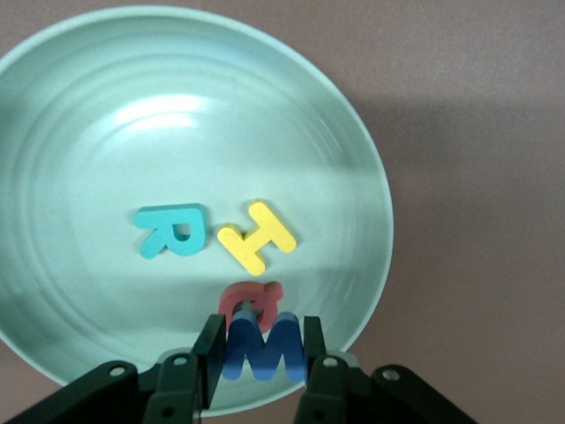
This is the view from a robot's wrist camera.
[request] Point to a red letter.
[reply] x=252, y=300
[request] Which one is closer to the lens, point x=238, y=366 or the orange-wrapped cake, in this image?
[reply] No orange-wrapped cake in view, so I can't say.
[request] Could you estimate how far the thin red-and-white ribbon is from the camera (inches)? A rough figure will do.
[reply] I can't spot any thin red-and-white ribbon.
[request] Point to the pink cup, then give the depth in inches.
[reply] I can't find the pink cup in this picture.
